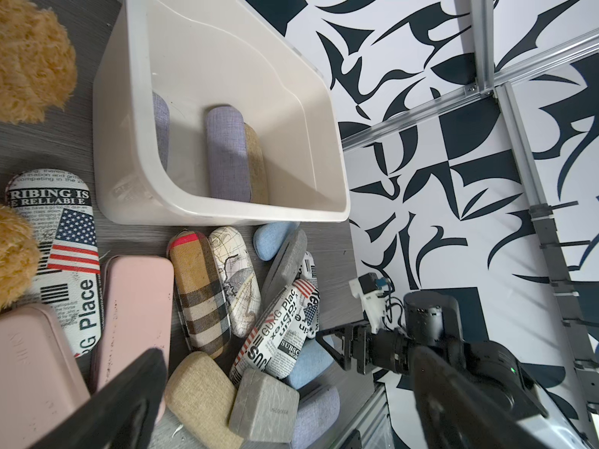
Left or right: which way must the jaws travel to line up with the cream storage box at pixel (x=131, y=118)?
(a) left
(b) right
a
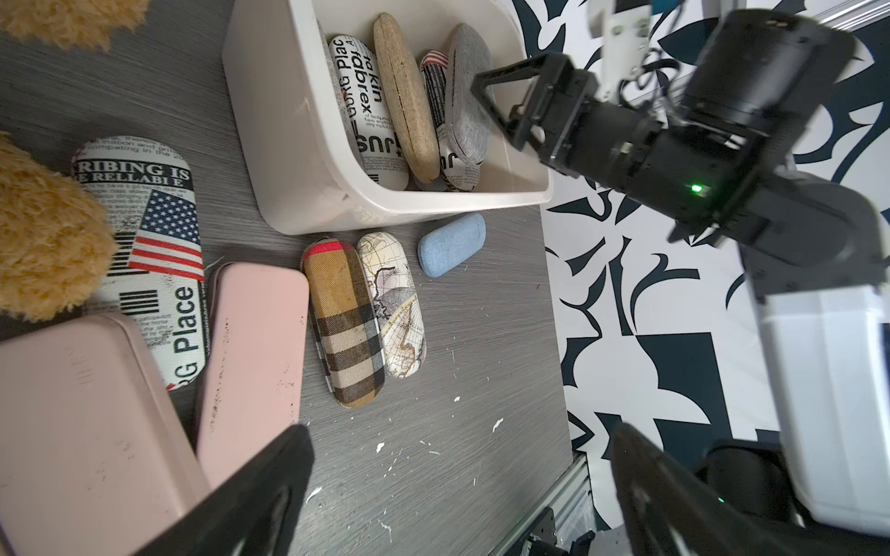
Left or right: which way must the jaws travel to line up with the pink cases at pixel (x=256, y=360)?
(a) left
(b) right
a
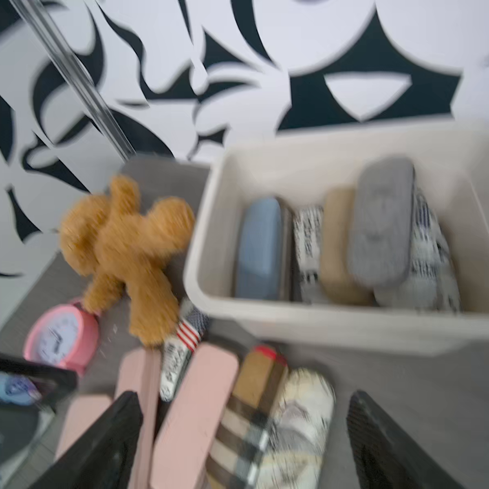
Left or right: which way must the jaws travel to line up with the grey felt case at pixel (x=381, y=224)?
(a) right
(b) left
a
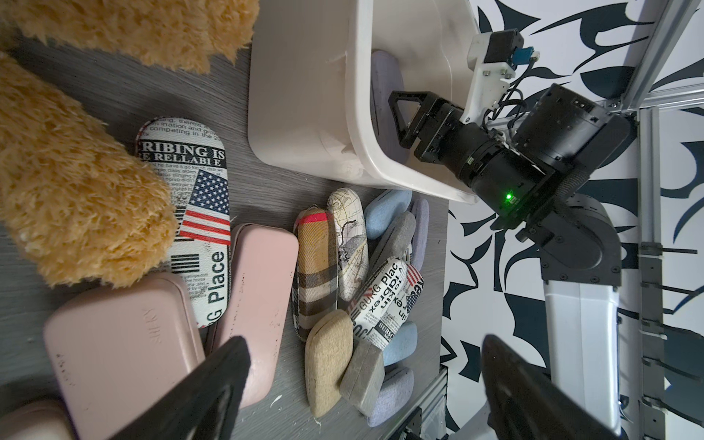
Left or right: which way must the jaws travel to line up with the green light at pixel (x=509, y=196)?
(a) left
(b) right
b
